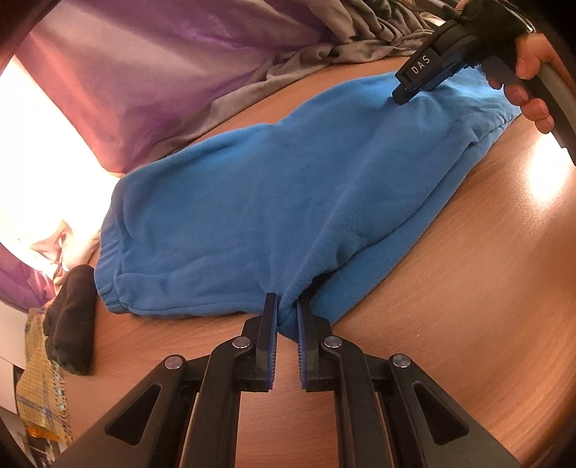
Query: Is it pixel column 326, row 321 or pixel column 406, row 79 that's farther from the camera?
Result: pixel column 406, row 79
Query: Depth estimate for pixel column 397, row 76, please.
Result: about 11.6 centimetres
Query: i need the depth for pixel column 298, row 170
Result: about 15.7 centimetres
